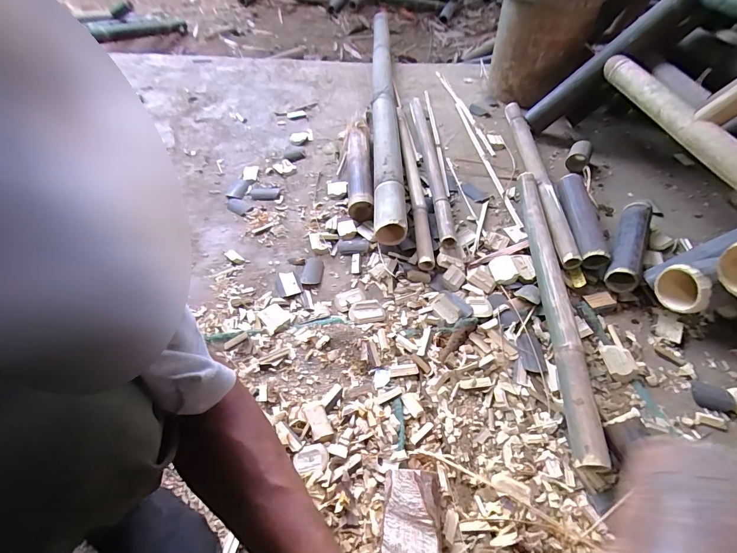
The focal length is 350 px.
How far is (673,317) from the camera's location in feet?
2.137

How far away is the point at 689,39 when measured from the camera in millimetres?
870

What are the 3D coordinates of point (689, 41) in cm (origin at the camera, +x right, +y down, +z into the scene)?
(79.7, -58.2, 87.2)

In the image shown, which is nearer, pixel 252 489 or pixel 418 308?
pixel 252 489

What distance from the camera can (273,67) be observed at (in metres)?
1.212

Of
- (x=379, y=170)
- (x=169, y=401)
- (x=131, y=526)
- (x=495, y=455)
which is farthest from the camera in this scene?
(x=379, y=170)

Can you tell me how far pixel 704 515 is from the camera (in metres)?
0.132

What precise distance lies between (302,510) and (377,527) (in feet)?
0.838

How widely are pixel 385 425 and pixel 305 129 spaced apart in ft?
2.880

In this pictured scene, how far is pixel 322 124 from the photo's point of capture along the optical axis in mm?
1079

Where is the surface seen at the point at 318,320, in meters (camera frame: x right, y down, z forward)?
(-0.092, 0.080, 0.646)

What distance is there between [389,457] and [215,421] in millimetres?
303

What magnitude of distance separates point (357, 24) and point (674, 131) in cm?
178.9

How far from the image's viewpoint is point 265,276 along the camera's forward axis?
28.19 inches

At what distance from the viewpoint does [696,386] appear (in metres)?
0.584

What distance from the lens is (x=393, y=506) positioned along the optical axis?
436mm

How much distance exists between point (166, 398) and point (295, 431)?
0.336 meters

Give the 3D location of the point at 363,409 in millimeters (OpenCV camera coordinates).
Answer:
(-8, 207, 547)

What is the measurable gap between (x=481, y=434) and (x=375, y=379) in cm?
18.0

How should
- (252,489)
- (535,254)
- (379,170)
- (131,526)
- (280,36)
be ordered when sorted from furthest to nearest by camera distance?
(280,36) > (379,170) > (535,254) > (131,526) > (252,489)

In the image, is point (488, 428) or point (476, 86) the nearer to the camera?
point (488, 428)

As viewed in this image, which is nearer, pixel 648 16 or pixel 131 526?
pixel 131 526

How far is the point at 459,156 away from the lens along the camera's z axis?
3.180 feet
